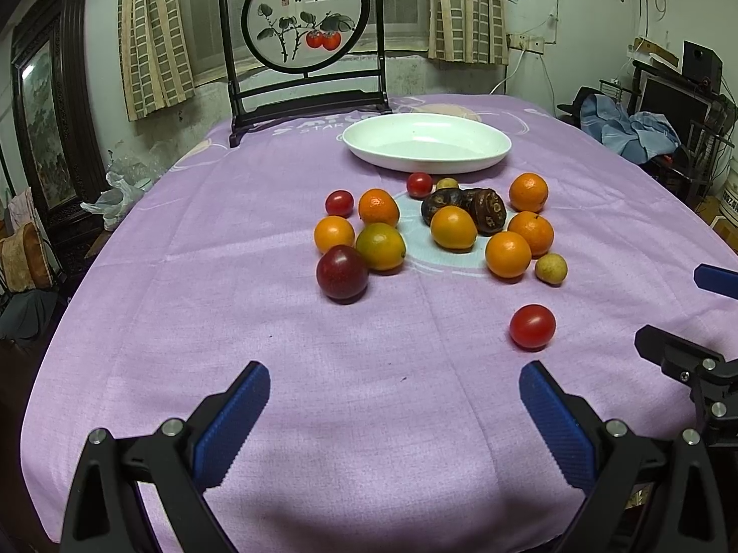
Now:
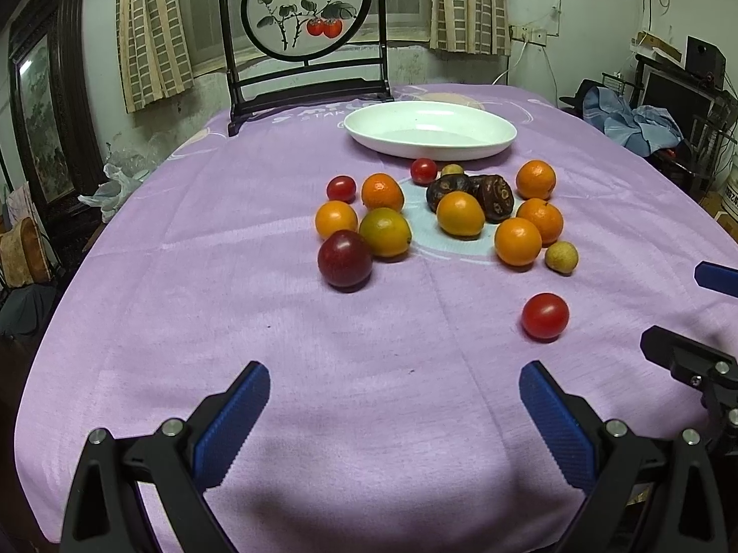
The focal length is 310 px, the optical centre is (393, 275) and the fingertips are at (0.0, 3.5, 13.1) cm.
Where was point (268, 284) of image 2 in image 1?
[269, 296]
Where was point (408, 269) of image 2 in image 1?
[403, 281]
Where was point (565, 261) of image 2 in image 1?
[554, 273]
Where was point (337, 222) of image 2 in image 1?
[335, 237]
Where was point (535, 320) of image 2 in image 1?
[522, 330]
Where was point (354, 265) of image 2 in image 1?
[351, 278]
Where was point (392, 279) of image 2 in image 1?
[387, 291]
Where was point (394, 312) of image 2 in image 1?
[389, 323]
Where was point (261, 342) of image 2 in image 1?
[264, 352]
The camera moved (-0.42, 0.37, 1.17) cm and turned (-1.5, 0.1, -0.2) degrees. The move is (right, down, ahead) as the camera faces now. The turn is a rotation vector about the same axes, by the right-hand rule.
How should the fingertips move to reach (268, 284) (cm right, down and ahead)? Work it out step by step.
In image 1: (269, 296)
Lens distortion: small
With the camera's turn undone = (269, 296) rotated by (1.5, -0.1, 0.2) degrees = (268, 287)
Parallax in y = 287 − 284 = 3 px, too small to triangulate
Estimated depth ≈ 22.1 cm
Right of the camera ≈ -9.5 cm
Down from the camera ≈ 0.7 cm
From the fingertips = (right, down, depth) − fingertips = (-9.5, 0.7, 22.1) − (0.0, 3.5, 13.1) = (-9.5, -2.8, 9.0) cm
Is that point where the fingertips would close? no
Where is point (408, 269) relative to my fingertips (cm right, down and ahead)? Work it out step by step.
In image 1: (403, 281)
Lens distortion: small
With the camera's turn undone = (403, 281) rotated by (1.5, -0.1, 0.2) degrees = (402, 273)
Parallax in x = 402 − 408 = -6 px, too small to triangulate
Estimated depth ≈ 23.0 cm
Right of the camera = (x − centre x) × depth ÷ focal length = (408 − 393) × 23.0 ÷ 310 = 1.1 cm
Down from the camera = (y − centre y) × depth ÷ focal length = (269 − 275) × 23.0 ÷ 310 = -0.4 cm
From the fingertips = (right, down, depth) − fingertips = (1.1, -0.4, 23.0) − (0.0, 3.5, 13.1) = (1.1, -3.9, 9.9) cm
Is that point where the fingertips would close? no
